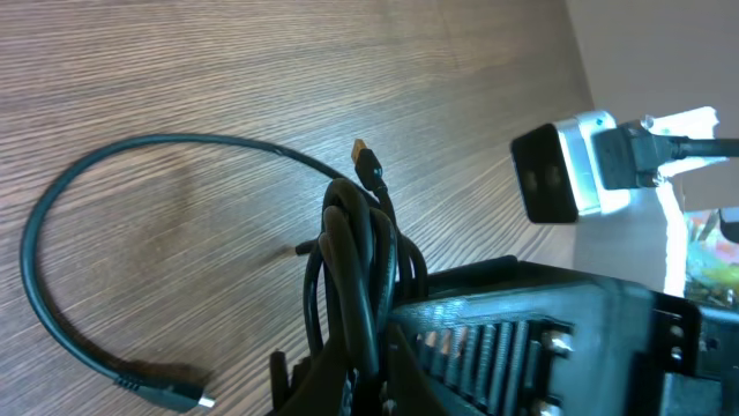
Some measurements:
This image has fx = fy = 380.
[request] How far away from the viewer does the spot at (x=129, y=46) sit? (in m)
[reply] 0.218 meters
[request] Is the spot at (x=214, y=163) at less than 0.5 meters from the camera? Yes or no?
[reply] yes
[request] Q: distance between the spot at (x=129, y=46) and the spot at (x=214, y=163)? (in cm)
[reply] 8.1 centimeters
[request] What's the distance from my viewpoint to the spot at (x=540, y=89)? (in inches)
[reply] 23.8 inches
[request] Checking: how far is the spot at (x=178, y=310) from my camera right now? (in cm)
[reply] 21.9 centimeters
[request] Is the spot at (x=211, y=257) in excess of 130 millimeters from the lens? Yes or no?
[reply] yes
